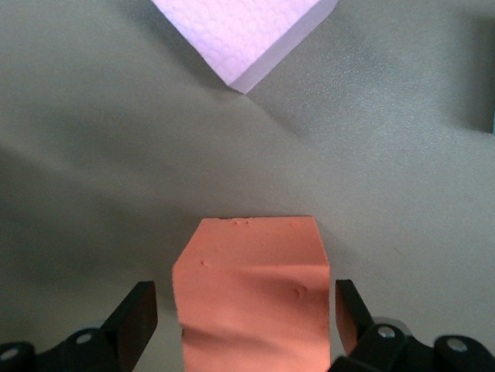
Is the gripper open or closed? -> The gripper is open, with its two jaws spread apart.
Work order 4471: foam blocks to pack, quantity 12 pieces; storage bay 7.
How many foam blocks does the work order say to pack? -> 12 pieces
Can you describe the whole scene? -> Two black gripper jaws reach in from the bottom of the view, with an orange block between them. A pale purple block sits at the top, on a plain grey surface with soft shadows. A sliver of something blue-green just shows at the right edge.
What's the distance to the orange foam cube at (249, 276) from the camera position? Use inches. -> 4.7 in
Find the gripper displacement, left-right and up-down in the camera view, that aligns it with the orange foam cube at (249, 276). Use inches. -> right 0.1 in and up 1.0 in
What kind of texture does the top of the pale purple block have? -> A bumpy, pebbled texture
